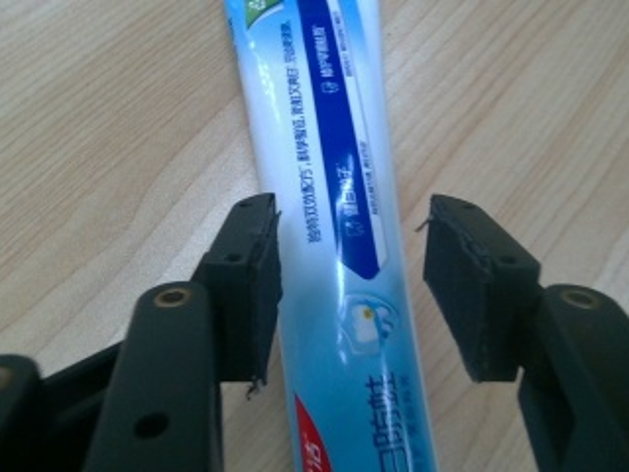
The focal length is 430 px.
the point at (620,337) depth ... 2.5 inches
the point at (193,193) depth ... 5.8 inches
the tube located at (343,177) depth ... 5.2 inches
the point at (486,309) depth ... 3.0 inches
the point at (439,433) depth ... 5.3 inches
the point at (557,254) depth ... 5.9 inches
